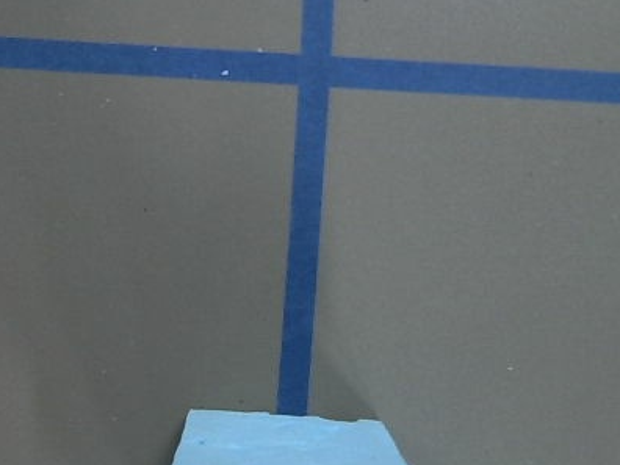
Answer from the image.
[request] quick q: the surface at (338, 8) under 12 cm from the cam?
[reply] no
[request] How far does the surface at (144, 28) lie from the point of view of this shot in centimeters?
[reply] 22.8
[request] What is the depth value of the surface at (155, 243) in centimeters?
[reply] 22.9
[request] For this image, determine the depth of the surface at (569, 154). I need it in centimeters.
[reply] 24.0
